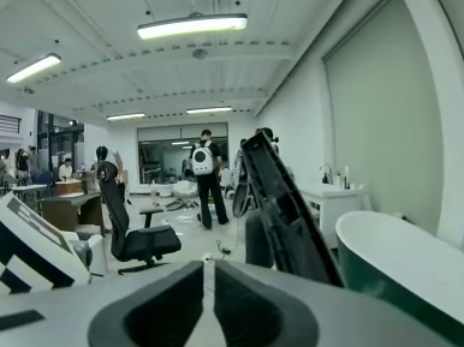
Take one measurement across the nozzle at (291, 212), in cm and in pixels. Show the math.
True size ~ 4.8 cm
Endpoints: (263, 224), (307, 206)
Size in pixels = sqrt((307 - 263)**2 + (224 - 206)**2) = 48 px
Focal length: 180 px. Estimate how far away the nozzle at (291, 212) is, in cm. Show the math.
Distance from the camera = focal length * true size / size in pixels = 180 * 4.8 / 48 = 18.0 cm
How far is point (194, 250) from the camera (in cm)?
215.9
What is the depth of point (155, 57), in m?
2.485
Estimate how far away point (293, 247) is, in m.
0.152
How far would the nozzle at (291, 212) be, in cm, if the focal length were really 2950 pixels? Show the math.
Distance from the camera = focal length * true size / size in pixels = 2950 * 4.8 / 48 = 295.0 cm
